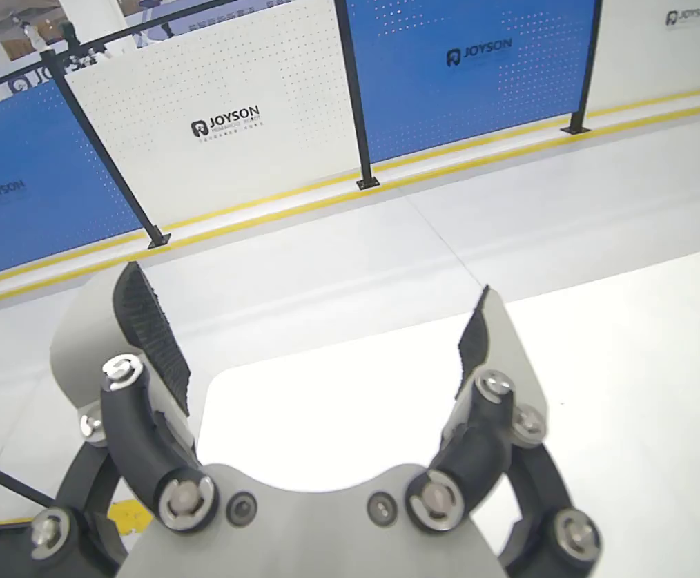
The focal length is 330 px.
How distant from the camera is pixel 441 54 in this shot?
1.731 meters

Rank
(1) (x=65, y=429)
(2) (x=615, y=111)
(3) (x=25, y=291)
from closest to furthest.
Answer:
(1) (x=65, y=429), (3) (x=25, y=291), (2) (x=615, y=111)

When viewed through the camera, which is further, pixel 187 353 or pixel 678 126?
pixel 678 126

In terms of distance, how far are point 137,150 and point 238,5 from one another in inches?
35.66

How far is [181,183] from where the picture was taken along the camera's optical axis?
1866mm

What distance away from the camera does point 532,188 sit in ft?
5.726

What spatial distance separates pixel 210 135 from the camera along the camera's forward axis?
1.727 m

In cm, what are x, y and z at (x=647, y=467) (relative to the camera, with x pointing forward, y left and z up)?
(31.7, -28.4, -17.0)

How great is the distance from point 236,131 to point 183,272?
0.844 meters

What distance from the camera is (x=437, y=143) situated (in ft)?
6.735

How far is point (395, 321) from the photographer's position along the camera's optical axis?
1308mm

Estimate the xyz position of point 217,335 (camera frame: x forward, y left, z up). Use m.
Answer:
(1.422, 0.584, -0.205)

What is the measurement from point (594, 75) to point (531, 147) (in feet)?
1.972

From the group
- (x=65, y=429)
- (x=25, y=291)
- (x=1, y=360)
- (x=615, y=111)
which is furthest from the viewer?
(x=615, y=111)

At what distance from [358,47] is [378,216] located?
34.24 inches

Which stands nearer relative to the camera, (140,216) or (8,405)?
(8,405)

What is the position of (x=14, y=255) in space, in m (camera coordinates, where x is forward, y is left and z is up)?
(1.890, 2.196, 0.212)

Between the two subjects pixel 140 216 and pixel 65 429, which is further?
pixel 140 216

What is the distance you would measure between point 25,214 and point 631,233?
10.329 ft

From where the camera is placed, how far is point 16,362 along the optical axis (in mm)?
1467

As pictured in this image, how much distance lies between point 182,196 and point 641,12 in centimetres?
290.2

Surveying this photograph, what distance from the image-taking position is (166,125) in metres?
1.637

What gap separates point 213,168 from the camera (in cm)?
185.1
